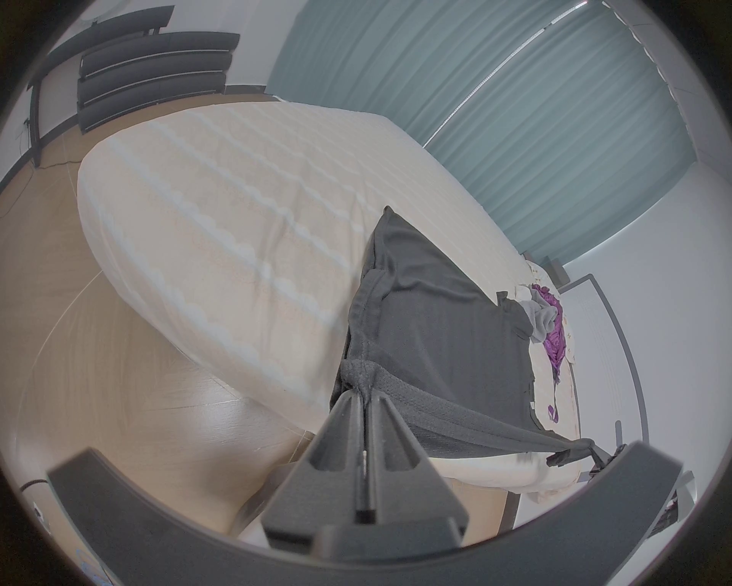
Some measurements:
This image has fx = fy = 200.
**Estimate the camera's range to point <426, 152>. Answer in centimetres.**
Roughly 106.7 cm.

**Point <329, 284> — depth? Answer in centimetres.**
Roughly 22.6 cm.

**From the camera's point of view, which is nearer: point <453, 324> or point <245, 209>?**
Point <245, 209>.

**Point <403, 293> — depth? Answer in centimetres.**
Roughly 28.7 cm.

